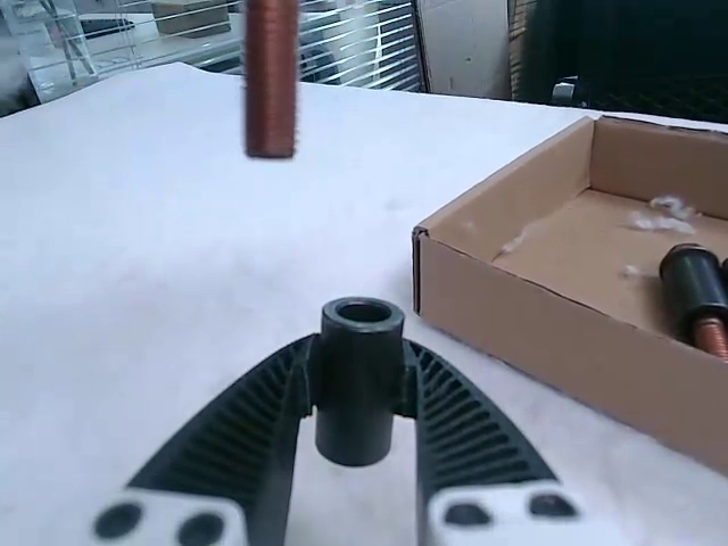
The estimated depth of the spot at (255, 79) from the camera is 80 mm.
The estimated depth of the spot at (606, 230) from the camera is 254 mm.
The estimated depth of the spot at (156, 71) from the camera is 707 mm.
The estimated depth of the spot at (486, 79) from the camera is 1245 mm.
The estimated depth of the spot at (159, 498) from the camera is 77 mm.
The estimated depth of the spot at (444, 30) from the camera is 1062 mm.
